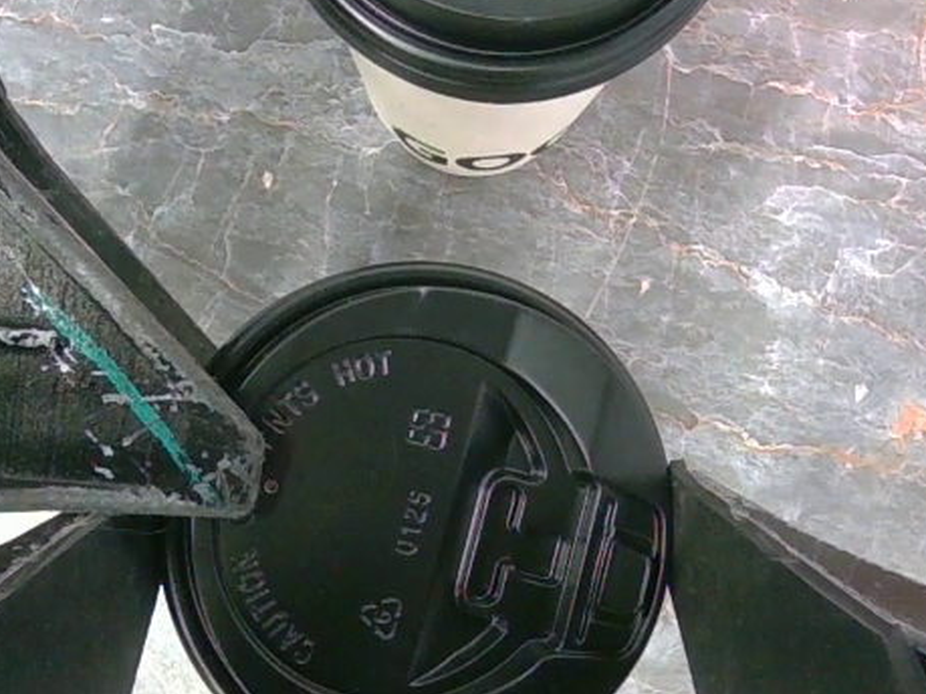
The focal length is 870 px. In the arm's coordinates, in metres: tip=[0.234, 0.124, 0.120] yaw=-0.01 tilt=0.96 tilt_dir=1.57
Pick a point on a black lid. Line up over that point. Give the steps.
Black lid: pixel (414, 612)
Where the gripper would land: (410, 490)
Error right in the image ≈ 0.000 m
Error up in the image ≈ -0.019 m
Image right, in the arm's axes = (cos(yaw), sin(yaw)) = (cos(-0.01), sin(-0.01)) = (1.000, -0.010)
Image up, in the arm's axes = (-sin(yaw), cos(yaw)) = (0.010, 1.000)
Move = error right * image right + error up * image up = 0.000 * (1.000, -0.010) + (-0.019) * (0.010, 1.000) = (0.000, -0.019) m
Target = tip + move = (0.234, 0.124) + (0.000, -0.019) = (0.234, 0.105) m
Length of the move = sqrt(0.000^2 + (-0.019)^2) = 0.019 m
Lined up before moving (within 0.02 m)? 0.019 < 0.02, so yes
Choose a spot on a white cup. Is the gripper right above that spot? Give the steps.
White cup: pixel (475, 138)
Where the gripper would land: (410, 490)
Error right in the image ≈ 0.014 m
Error up in the image ≈ 0.084 m
Image right, in the arm's axes = (cos(yaw), sin(yaw)) = (cos(-0.01), sin(-0.01)) = (1.000, -0.010)
Image up, in the arm's axes = (-sin(yaw), cos(yaw)) = (0.010, 1.000)
Move = error right * image right + error up * image up = 0.014 * (1.000, -0.010) + 0.084 * (0.010, 1.000) = (0.015, 0.084) m
Target = tip + move = (0.234, 0.124) + (0.015, 0.084) = (0.249, 0.208) m
Length of the move = sqrt(0.015^2 + 0.084^2) = 0.085 m
Lined up (within 0.02 m)? 0.085 >= 0.02, so no
